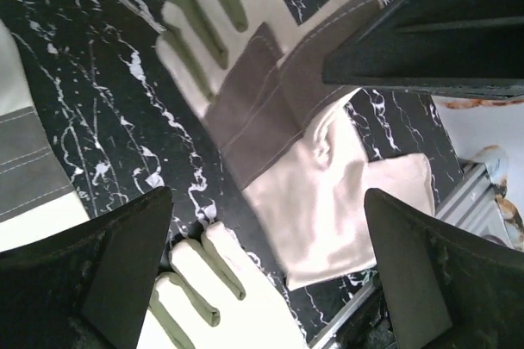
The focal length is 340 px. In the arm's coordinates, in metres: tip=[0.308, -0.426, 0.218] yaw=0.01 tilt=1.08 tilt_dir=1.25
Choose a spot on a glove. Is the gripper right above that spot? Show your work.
Glove: pixel (215, 307)
Where the gripper would land: (160, 194)
Error right in the picture ≈ 0.055 m
Error up in the picture ≈ -0.110 m
Picture right, in the arm's axes = (cos(yaw), sin(yaw)) = (cos(0.01), sin(0.01)) = (1.000, 0.010)
Picture up, in the arm's axes = (-sin(yaw), cos(yaw)) = (-0.010, 1.000)
Move = error right * picture right + error up * picture up = 0.055 * (1.000, 0.010) + (-0.110) * (-0.010, 1.000) = (0.056, -0.109) m
New position = tip + move = (0.308, -0.426) + (0.056, -0.109) = (0.364, -0.535) m
Length of the move = sqrt(0.056^2 + (-0.109)^2) = 0.123 m
Lined up (within 0.02 m)? 0.123 >= 0.02, so no
